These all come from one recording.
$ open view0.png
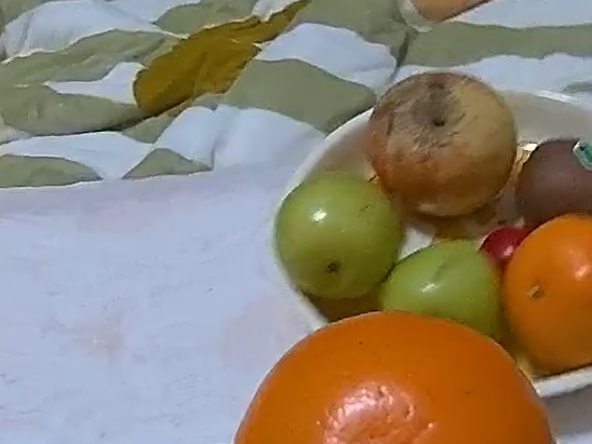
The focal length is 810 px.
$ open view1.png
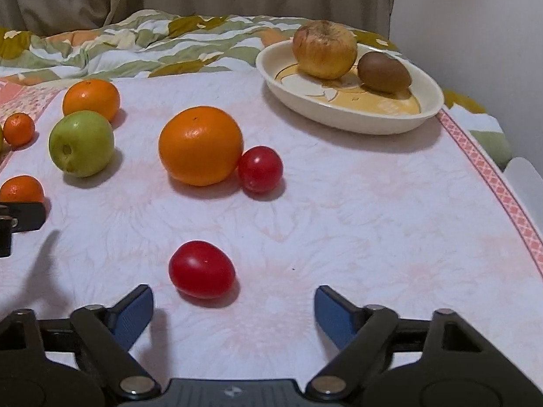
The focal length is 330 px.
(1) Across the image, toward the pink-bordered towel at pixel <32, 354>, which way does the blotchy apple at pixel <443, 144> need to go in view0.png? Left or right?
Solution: Left.
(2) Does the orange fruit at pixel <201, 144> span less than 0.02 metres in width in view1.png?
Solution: No.
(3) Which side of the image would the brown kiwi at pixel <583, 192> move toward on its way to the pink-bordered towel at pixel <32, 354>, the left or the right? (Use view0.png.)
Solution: Left.
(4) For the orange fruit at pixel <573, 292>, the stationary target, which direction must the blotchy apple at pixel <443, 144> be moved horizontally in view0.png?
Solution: Right.
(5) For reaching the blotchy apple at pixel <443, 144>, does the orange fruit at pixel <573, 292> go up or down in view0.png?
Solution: Up.
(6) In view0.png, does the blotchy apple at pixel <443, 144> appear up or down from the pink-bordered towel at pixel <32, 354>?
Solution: Up.
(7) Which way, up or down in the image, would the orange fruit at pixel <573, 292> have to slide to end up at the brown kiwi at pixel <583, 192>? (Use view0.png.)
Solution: Up.
